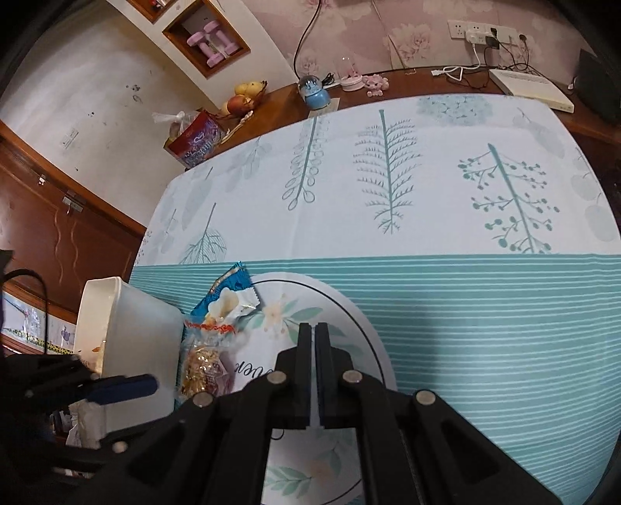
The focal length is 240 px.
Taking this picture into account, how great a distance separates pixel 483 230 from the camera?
0.418ft

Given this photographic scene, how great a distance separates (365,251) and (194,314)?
17.8 cm

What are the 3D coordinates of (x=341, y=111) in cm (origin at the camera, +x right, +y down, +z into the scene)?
(3.7, -18.8, 24.2)

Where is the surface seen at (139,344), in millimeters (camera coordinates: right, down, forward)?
(-167, 75, 178)

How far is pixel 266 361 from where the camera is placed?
0.540 ft

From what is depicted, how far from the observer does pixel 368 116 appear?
0.22 meters

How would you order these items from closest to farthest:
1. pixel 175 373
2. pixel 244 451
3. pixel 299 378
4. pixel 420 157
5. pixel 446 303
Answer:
1. pixel 244 451
2. pixel 299 378
3. pixel 446 303
4. pixel 420 157
5. pixel 175 373

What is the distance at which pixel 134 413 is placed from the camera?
15.2cm

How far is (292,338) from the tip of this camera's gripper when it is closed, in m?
0.04

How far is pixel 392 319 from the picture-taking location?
0.14 metres

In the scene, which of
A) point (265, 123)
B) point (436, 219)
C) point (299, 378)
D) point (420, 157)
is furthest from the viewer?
point (265, 123)

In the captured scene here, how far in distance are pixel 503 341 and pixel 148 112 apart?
8.083 ft

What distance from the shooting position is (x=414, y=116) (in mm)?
190

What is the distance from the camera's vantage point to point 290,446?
131 millimetres

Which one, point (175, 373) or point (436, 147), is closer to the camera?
point (436, 147)

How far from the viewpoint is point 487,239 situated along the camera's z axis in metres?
0.12

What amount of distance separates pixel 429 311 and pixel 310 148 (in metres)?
0.20

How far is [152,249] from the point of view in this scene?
13.31 inches

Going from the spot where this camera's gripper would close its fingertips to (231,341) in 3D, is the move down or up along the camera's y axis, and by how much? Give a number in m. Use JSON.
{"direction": "down", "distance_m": 0.026}

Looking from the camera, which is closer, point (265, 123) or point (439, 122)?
point (439, 122)

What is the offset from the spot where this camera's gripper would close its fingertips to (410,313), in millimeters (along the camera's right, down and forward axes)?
(59, -9, 4)

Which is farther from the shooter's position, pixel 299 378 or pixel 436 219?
pixel 436 219

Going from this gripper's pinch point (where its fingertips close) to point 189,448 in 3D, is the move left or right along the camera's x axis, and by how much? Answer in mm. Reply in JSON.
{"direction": "left", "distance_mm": 35}

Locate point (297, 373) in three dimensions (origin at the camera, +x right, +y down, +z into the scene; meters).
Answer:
(-0.005, 0.042, 0.088)

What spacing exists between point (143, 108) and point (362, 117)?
7.407 ft

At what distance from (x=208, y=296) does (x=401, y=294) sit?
0.18 metres

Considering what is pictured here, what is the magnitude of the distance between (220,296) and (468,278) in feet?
0.66
